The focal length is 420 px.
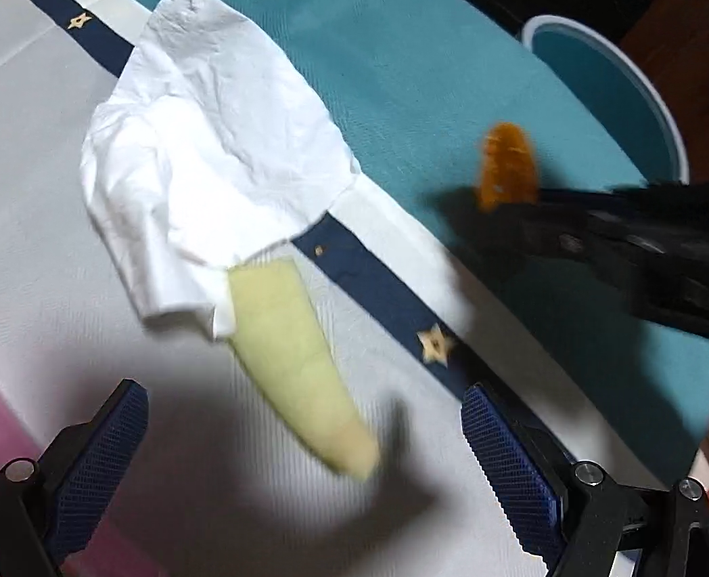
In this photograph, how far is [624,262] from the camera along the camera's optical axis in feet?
0.294

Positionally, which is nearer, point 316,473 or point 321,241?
point 316,473

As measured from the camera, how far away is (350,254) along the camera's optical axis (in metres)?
0.169

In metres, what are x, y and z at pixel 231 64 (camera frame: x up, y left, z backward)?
(0.095, 0.050, -0.153)

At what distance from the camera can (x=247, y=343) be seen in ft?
0.471

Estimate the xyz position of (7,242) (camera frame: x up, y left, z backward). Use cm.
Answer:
(1.9, 15.4, -13.7)

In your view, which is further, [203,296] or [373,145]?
[373,145]

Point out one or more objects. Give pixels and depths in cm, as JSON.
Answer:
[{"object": "white napkin", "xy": [213, 133], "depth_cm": 16.6}, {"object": "pale green rind", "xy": [295, 356], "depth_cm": 14.7}]

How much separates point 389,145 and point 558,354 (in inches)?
4.95

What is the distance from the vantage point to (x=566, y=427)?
0.169 meters

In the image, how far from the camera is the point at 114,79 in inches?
6.65

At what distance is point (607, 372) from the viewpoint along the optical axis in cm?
18.1

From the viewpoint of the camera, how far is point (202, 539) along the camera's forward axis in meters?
0.127

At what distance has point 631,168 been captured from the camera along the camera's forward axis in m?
0.226

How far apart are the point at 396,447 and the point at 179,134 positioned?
6.39 inches

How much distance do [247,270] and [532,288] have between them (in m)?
0.128

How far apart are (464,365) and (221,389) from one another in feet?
0.317

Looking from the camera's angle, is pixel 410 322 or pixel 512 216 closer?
pixel 512 216
